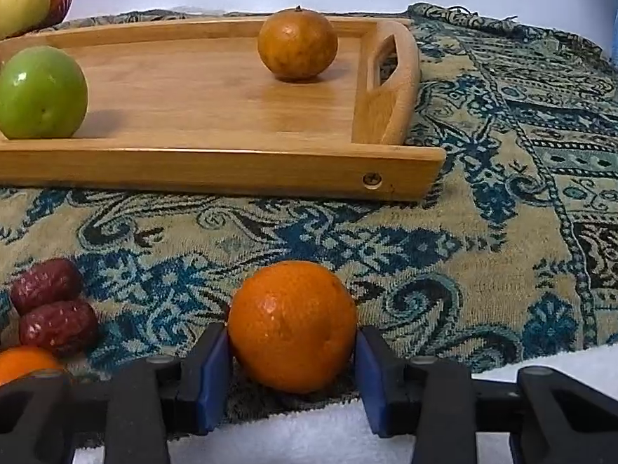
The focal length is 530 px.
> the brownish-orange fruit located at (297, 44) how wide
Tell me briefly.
Close to 5.4 centimeters.
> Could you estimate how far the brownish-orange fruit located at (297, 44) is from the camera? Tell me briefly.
I'd estimate 33.0 centimeters.
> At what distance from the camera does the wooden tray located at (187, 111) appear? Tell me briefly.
Estimated at 31.6 centimeters.
